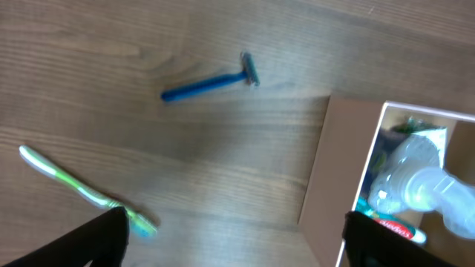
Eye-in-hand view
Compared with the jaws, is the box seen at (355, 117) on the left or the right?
right
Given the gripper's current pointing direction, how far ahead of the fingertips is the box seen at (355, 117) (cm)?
14.9
